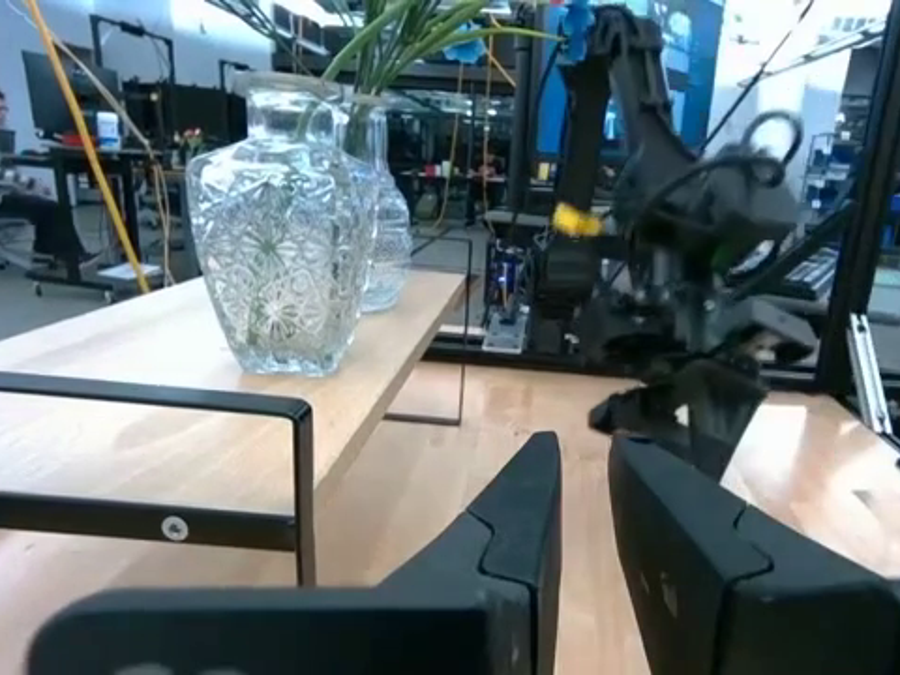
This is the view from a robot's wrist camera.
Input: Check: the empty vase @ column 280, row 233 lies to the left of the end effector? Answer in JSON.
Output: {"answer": true}
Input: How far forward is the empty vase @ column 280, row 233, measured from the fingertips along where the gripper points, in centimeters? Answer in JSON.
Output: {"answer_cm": 15.1}
